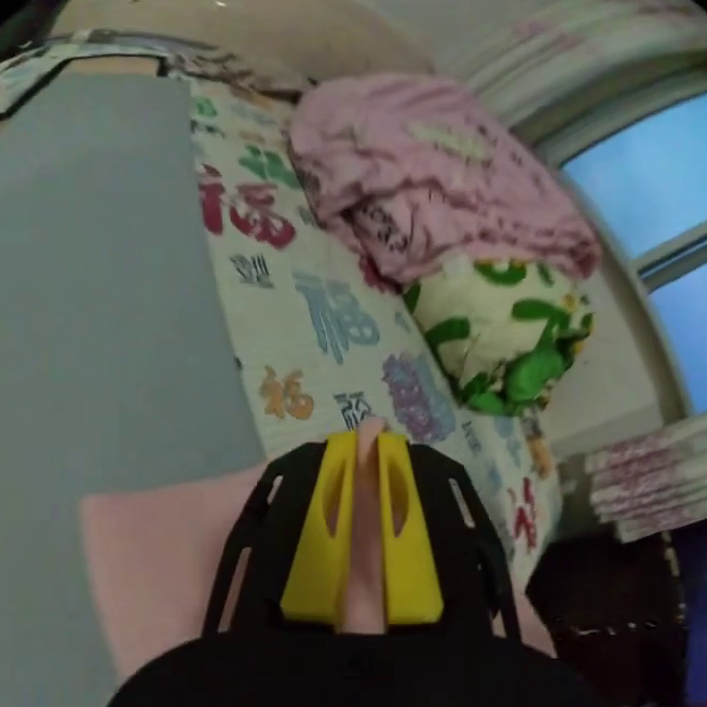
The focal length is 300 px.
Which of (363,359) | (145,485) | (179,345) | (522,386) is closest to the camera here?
(145,485)

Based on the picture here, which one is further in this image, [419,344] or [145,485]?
[419,344]

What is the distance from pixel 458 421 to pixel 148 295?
679 millimetres

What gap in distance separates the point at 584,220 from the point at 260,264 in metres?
1.00

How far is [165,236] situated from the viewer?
0.42 meters

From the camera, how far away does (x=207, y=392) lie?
1.133 feet

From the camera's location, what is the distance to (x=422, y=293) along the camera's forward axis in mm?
777

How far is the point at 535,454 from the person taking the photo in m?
0.99

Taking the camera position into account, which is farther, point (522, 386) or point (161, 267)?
point (522, 386)

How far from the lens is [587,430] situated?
3.590 ft

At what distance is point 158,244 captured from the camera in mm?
404

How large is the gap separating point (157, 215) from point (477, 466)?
0.84 metres

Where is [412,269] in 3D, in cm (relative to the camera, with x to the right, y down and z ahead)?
(14.9, -22.0, 77.2)

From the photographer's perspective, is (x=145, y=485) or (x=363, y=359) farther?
(x=363, y=359)

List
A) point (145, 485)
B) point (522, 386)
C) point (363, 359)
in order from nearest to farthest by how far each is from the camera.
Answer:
point (145, 485) < point (363, 359) < point (522, 386)

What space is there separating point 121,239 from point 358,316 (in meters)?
0.46

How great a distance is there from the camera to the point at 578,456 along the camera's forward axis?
1.10 meters

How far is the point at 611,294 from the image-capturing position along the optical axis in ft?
3.46

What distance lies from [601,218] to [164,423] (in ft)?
6.24

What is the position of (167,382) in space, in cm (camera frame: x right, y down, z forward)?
(-21.7, 2.4, 31.9)

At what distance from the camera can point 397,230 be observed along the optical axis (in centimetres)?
73.2

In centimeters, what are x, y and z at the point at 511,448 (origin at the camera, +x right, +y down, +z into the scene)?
(51.1, 28.5, 86.1)

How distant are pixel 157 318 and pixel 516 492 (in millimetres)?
947
